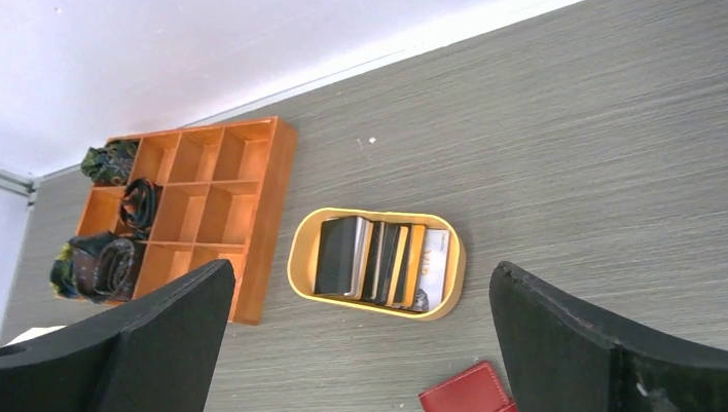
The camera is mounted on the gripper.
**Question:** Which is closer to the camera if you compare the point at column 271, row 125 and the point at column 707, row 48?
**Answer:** the point at column 707, row 48

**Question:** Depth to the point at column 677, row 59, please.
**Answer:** 429 mm

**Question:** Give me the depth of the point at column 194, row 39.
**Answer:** 559 mm

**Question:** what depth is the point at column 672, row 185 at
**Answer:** 394 mm

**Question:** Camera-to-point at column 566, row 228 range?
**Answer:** 421 mm

